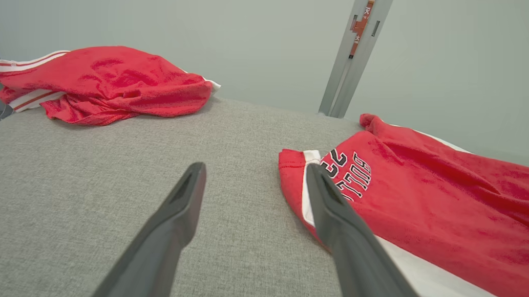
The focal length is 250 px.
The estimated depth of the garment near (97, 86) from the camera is 31.9 centimetres.
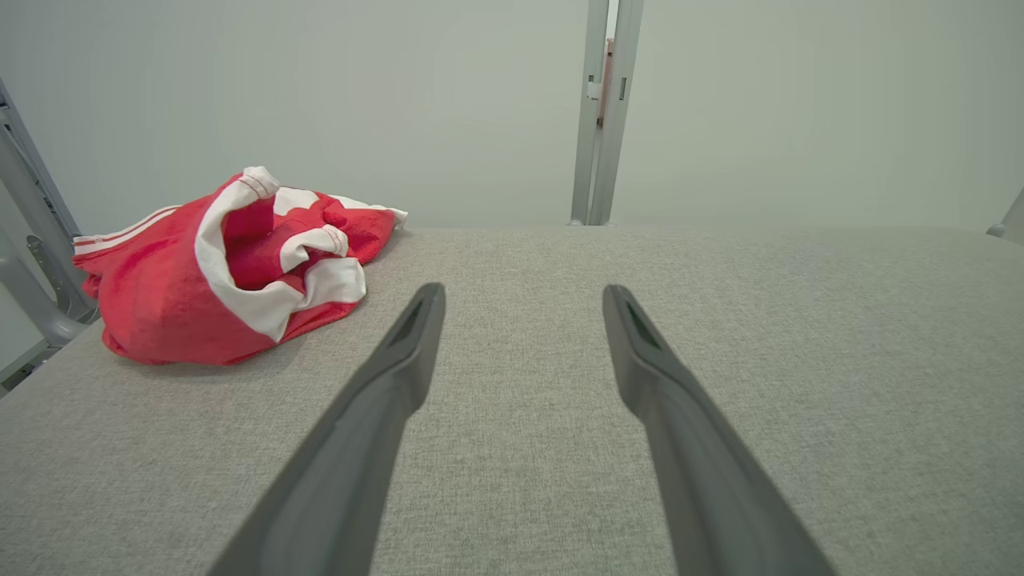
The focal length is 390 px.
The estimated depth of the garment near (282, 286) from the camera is 25.3 centimetres.
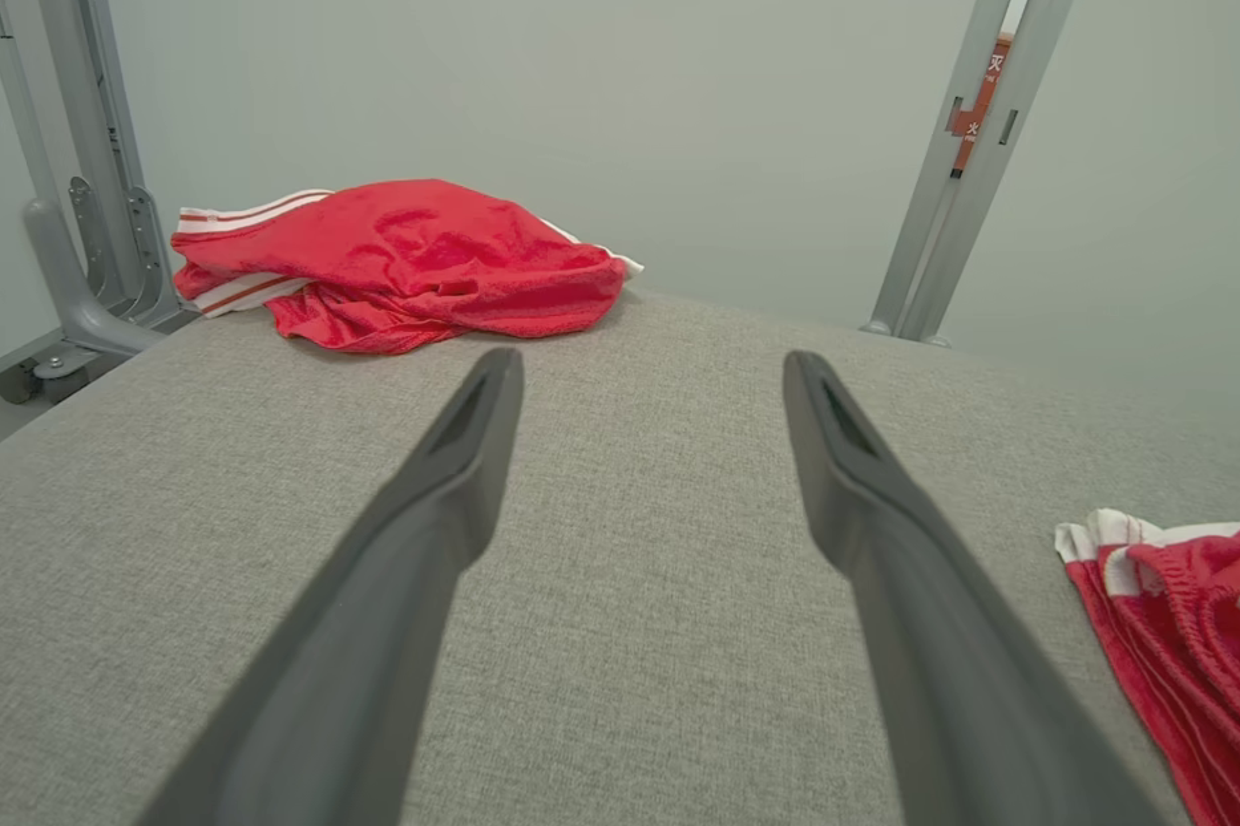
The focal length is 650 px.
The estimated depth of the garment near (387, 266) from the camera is 39.5 centimetres.
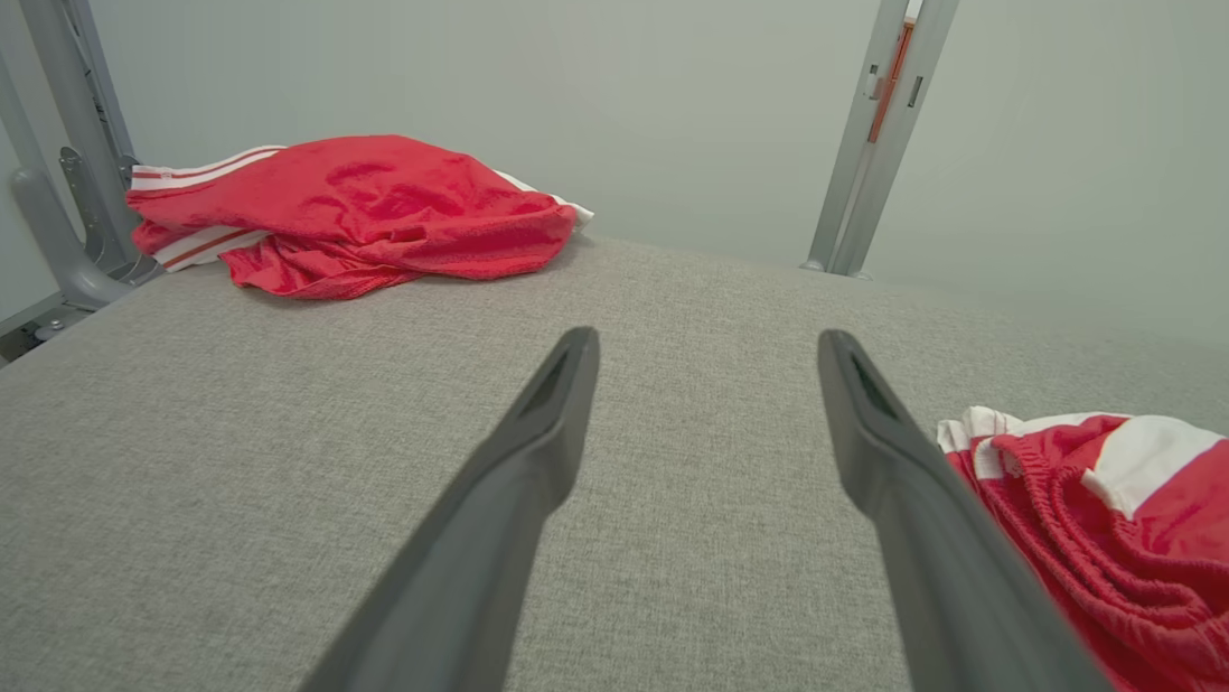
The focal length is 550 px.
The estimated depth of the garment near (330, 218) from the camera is 34.1 centimetres.
